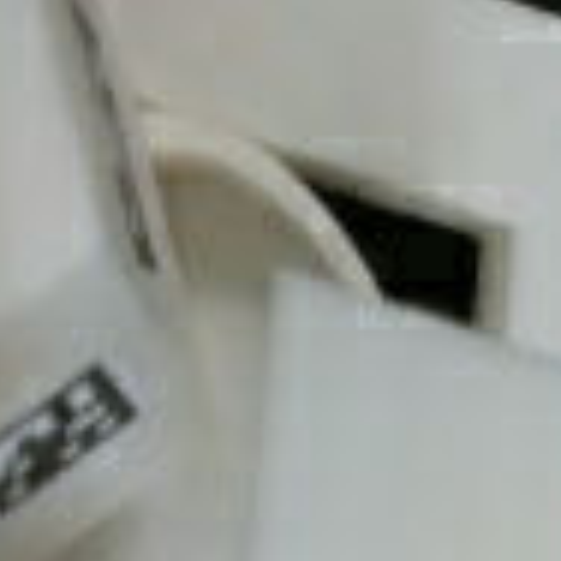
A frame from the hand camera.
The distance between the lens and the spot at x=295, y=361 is 8 centimetres.
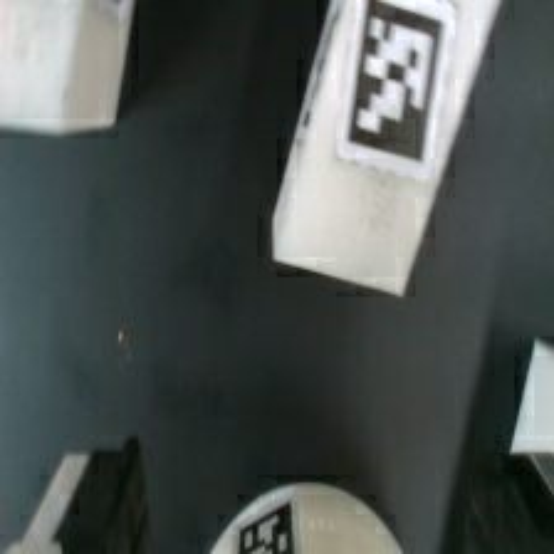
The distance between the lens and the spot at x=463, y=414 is 15 centimetres.
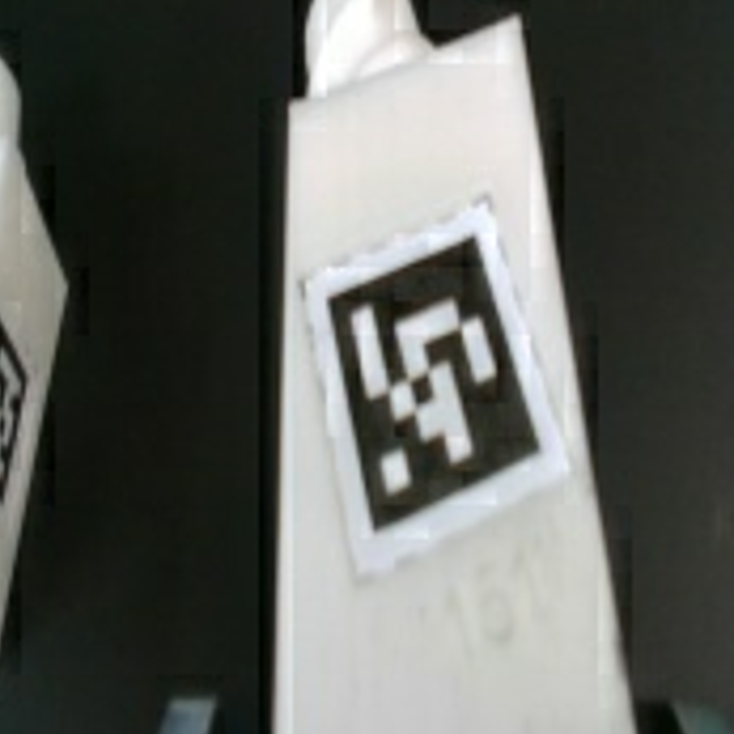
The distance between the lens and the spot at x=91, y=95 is 21 centimetres.
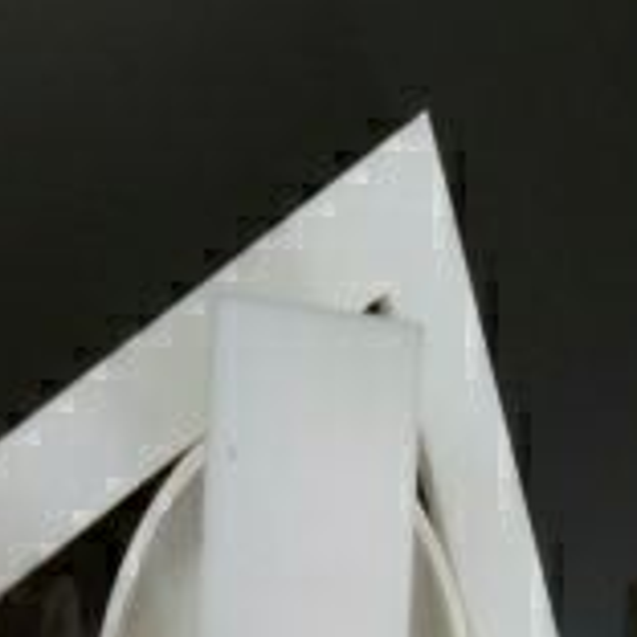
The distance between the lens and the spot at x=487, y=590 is 17 centimetres.
